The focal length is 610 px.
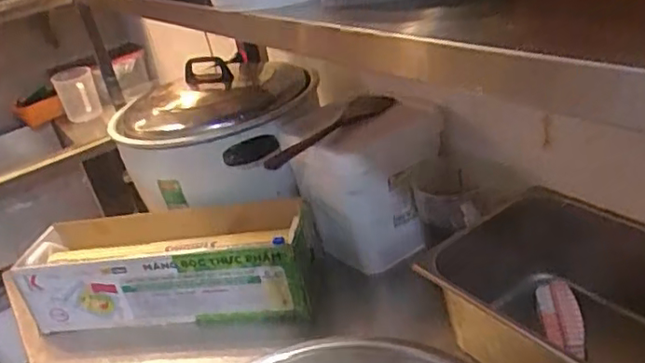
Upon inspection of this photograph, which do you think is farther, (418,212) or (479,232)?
(418,212)

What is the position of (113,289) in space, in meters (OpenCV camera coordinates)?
(-0.351, 0.180, 1.016)

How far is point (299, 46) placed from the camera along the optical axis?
0.546 m

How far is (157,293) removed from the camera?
39.69 inches

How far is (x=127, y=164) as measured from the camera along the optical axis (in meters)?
1.193

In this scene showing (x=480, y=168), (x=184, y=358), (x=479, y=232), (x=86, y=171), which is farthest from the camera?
(x=86, y=171)

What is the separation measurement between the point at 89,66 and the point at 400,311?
1618 mm

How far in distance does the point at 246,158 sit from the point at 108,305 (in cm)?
34.7

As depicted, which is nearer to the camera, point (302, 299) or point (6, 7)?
point (302, 299)

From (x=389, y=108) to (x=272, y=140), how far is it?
219mm

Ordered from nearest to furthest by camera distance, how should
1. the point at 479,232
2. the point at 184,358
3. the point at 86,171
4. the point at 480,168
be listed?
the point at 479,232, the point at 184,358, the point at 480,168, the point at 86,171

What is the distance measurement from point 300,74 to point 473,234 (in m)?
0.628

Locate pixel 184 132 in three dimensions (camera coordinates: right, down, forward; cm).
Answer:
(-24.4, -8.6, 106.9)

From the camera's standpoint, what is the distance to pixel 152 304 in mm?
1026

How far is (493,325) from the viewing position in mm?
760

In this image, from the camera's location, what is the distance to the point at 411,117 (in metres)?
1.070

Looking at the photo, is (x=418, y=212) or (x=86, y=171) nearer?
(x=418, y=212)

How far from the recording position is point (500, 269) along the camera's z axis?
956 mm

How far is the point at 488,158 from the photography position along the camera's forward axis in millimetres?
1055

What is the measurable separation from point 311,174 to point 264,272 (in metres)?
0.180

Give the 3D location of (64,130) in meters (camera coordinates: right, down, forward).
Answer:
(-0.957, -0.189, 2.250)

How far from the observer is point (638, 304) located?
3.221ft

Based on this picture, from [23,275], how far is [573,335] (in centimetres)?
87.9
